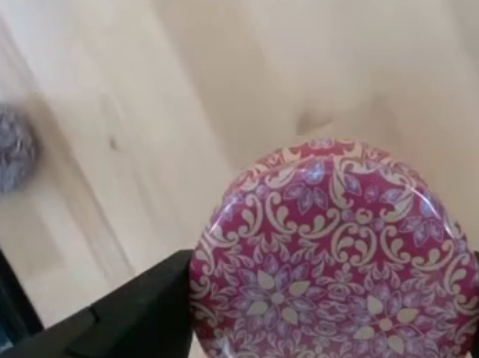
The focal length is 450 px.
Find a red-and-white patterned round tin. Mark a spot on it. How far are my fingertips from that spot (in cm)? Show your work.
Where the fingertips would meet: at (331, 271), depth ≈ 10.9 cm
Red-and-white patterned round tin: at (335, 282), depth ≈ 8.9 cm
Forward = object depth − fingertip depth = 8.9 − 10.9 = -2.0 cm
Right of the fingertips ≈ -0.1 cm
Down from the fingertips ≈ -0.1 cm
Straight-line distance = √(forward² + right² + down²) = √((-2.0)² + (-0.1)² + (-0.1)²) = 2.0 cm
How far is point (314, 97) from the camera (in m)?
0.247
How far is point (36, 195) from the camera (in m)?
0.301
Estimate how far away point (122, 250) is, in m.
0.294
